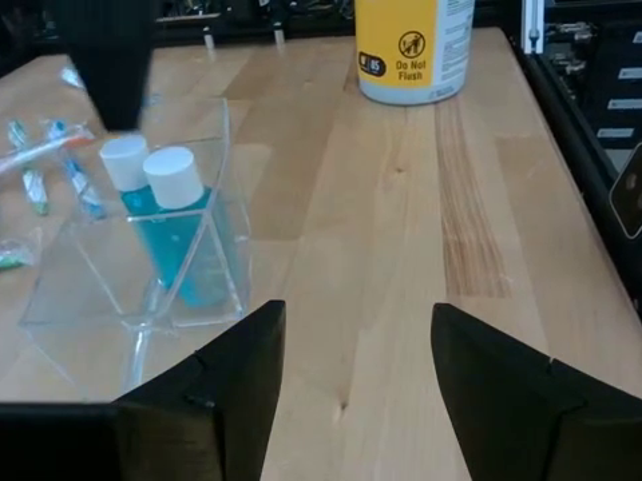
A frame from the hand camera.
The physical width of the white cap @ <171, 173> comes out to 23mm.
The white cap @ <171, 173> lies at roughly 201mm from the camera.
